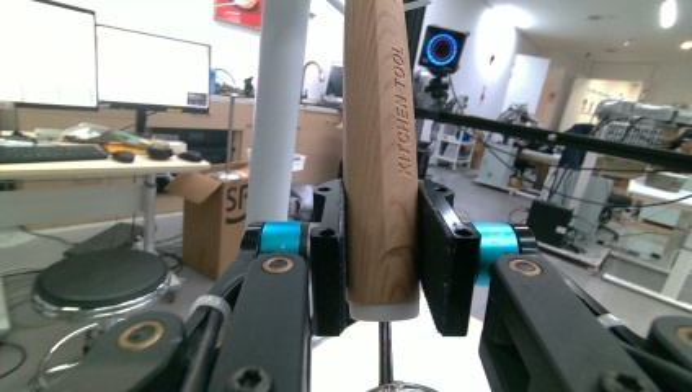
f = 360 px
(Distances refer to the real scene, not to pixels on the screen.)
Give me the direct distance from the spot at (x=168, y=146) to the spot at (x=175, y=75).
0.34 m.
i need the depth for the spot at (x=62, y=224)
2.00 m.
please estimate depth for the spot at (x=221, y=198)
1.58 m.
